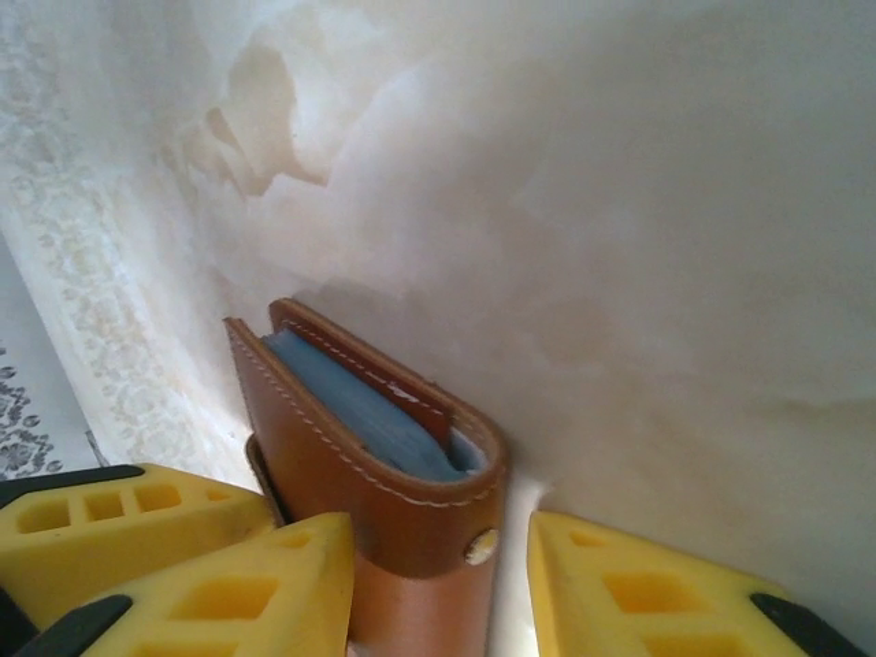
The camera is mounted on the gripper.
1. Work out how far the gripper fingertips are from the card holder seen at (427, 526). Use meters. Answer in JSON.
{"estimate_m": 0.015}
